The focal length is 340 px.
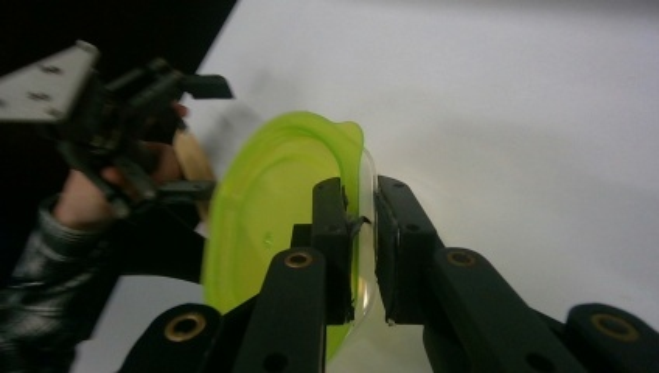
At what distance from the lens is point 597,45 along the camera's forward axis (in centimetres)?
13.4

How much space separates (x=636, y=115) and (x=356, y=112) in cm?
13.9

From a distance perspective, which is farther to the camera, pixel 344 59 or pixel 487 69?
pixel 344 59

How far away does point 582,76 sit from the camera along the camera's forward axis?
0.134m

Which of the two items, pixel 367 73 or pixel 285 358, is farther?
pixel 367 73

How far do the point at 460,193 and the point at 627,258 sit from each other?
0.202ft

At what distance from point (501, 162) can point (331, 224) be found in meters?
0.099

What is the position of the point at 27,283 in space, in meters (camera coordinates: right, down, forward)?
(-0.329, 0.107, 0.366)

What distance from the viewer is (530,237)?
0.423ft

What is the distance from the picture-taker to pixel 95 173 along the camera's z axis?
25.4 centimetres

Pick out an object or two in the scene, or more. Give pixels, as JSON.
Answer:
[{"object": "round container", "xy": [271, 210]}]

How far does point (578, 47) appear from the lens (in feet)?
0.454

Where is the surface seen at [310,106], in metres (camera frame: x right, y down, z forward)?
(-0.014, -0.061, 0.261)

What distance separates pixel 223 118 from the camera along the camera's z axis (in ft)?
1.185

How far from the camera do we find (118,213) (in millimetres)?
250

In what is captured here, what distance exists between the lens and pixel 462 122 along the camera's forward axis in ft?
0.540

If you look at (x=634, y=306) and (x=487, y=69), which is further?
(x=487, y=69)
